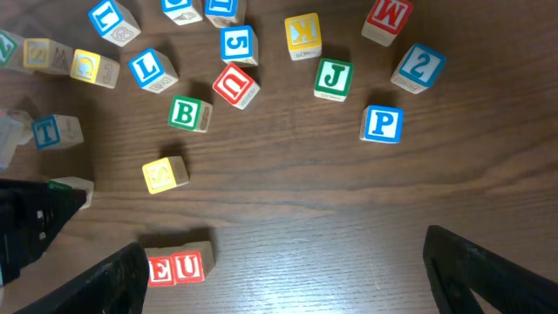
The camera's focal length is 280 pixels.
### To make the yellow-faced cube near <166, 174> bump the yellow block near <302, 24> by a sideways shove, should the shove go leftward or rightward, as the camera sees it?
Rightward

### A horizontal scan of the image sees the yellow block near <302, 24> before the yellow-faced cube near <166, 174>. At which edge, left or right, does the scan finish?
Left

